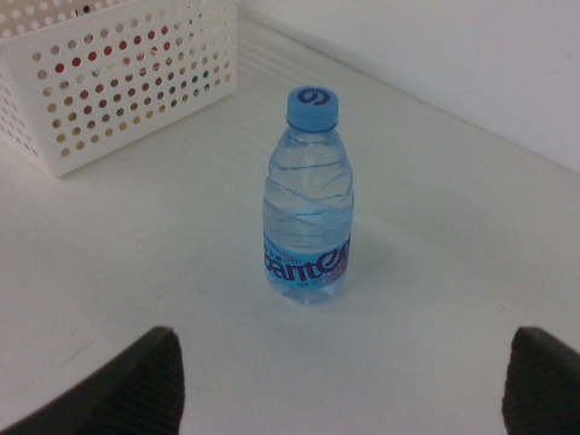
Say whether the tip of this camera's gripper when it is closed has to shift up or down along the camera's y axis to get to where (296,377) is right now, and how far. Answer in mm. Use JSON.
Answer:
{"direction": "down", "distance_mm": 75}

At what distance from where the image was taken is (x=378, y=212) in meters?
0.494

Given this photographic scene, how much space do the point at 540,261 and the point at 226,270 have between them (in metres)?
0.260

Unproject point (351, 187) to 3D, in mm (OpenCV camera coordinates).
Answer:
(40, -20, 359)

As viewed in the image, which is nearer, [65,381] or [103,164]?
[65,381]

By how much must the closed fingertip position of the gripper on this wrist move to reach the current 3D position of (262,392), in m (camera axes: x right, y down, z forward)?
(-0.030, 0.081, 0.239)

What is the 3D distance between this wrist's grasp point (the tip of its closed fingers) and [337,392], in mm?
254

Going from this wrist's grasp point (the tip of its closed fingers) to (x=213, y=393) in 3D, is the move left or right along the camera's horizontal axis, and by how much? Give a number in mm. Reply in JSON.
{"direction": "left", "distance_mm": 62}

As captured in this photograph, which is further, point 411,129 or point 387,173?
point 411,129

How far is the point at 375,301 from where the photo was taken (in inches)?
16.40

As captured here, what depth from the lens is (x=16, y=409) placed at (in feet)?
1.136

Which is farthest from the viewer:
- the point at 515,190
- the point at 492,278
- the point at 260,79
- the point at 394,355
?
the point at 260,79

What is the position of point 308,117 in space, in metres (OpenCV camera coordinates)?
(0.011, -0.057, 0.314)

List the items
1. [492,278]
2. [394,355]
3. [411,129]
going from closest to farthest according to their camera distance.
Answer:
[394,355], [492,278], [411,129]

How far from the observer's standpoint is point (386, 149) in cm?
57.1

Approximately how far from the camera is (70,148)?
1.676 feet

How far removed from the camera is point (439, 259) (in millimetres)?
451

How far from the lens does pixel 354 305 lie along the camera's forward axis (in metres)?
0.413

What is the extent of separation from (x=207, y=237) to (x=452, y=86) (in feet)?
1.076

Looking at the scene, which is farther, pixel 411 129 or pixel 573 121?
pixel 411 129

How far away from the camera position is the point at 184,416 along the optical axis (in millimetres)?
344

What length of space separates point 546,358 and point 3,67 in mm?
455

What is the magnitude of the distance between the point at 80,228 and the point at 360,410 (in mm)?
279

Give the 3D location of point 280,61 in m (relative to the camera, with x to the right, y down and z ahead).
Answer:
(-0.012, -0.207, 0.725)

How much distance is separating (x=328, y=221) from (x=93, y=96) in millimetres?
274

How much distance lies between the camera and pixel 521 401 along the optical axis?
10.8cm

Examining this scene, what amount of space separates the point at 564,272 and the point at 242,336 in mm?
267
